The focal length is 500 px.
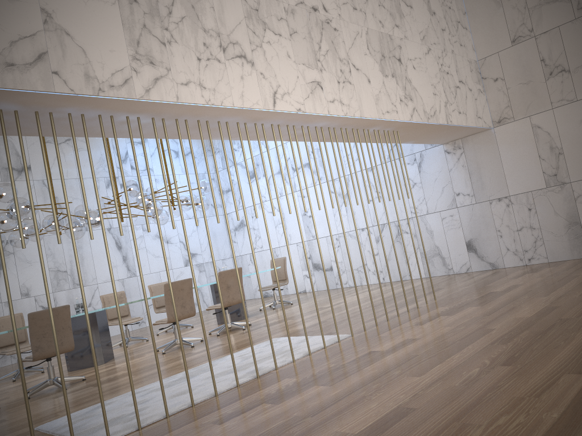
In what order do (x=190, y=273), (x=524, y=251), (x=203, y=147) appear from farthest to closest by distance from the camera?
(x=190, y=273)
(x=524, y=251)
(x=203, y=147)

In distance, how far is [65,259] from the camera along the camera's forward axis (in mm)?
11189

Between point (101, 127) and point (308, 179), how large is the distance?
27.5ft

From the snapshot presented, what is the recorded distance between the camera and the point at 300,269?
12.6 meters

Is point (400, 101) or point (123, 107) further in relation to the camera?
point (400, 101)

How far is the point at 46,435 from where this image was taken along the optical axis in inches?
163

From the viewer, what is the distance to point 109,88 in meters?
3.83

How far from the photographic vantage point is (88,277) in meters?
11.5

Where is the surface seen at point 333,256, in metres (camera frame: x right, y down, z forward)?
(1.00, 0.92, 11.85)

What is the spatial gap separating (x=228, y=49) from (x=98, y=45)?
4.35 ft

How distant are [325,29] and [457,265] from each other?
18.6ft

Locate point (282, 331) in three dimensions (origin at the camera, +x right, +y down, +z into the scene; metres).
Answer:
(-0.12, 1.60, 7.12)

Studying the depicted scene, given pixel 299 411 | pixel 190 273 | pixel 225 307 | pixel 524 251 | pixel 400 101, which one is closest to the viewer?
pixel 299 411

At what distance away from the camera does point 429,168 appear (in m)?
9.92

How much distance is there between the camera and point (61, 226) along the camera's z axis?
283 inches

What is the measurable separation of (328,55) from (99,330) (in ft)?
17.0

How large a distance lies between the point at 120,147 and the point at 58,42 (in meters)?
9.43

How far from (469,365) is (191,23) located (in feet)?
12.0

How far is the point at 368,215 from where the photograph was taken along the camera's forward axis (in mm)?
11052

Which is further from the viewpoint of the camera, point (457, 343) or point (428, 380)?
point (457, 343)

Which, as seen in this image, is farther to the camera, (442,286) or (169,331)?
(169,331)

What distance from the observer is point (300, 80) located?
17.9 feet

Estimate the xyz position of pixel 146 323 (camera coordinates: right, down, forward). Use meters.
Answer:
(-3.51, 2.56, 12.24)
